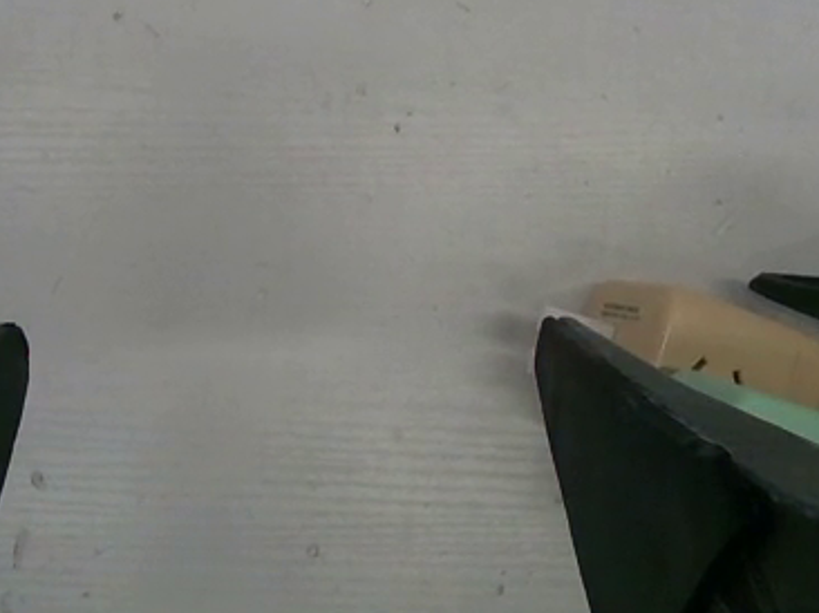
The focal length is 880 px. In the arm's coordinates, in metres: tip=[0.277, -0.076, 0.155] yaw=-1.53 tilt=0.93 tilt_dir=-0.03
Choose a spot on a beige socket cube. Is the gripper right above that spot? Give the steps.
Beige socket cube: at (667, 325)
Going straight down, the gripper lands at: (264, 296)
Error right in the image: about 0.114 m
Error up in the image: about -0.007 m
Image right, in the arm's axes = (cos(yaw), sin(yaw)) = (cos(-1.53), sin(-1.53)) = (0.041, -0.999)
Image up, in the arm's axes = (-sin(yaw), cos(yaw)) = (0.999, 0.041)
Move = error right * image right + error up * image up = 0.114 * (0.041, -0.999) + (-0.007) * (0.999, 0.041) = (-0.002, -0.114) m
Goal = tip + move = (0.277, -0.076) + (-0.002, -0.114) = (0.275, -0.190) m
Length of the move = sqrt((-0.002)^2 + (-0.114)^2) = 0.114 m
Lined up (within 0.02 m)? 0.114 >= 0.02, so no
